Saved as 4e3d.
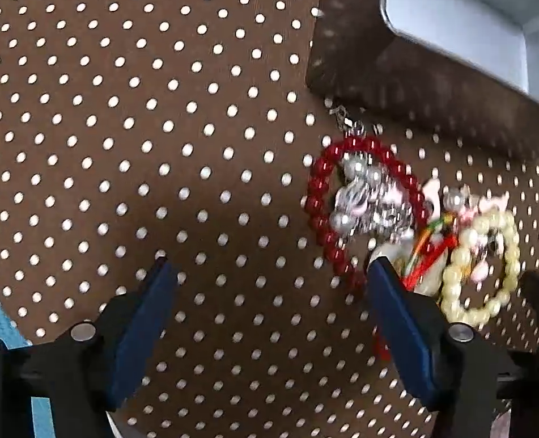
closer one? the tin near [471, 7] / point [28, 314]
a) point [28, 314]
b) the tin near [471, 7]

a

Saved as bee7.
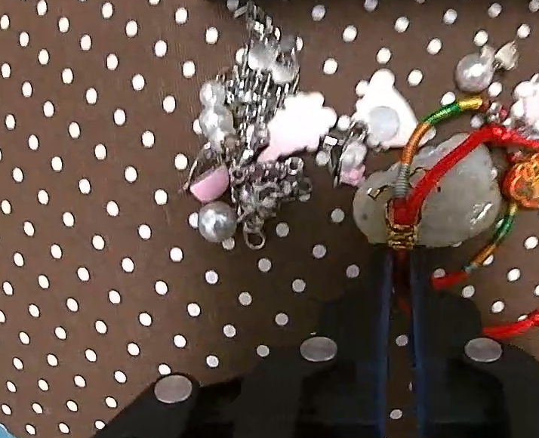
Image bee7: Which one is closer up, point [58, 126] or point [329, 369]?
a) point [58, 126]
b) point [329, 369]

b

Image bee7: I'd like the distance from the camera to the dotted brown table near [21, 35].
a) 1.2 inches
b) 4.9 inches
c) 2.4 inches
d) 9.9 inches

b

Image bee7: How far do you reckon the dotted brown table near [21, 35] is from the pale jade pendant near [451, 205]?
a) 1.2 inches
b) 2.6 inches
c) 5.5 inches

c

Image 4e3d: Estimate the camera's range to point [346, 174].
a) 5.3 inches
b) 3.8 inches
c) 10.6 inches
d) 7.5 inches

a

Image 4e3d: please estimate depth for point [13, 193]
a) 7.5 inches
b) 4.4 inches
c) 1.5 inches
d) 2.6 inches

b

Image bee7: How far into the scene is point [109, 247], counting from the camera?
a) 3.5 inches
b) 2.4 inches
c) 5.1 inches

c

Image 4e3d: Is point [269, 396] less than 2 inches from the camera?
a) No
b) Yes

a

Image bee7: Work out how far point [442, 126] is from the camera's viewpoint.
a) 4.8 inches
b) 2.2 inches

a

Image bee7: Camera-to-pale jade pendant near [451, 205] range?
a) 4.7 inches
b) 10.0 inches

a

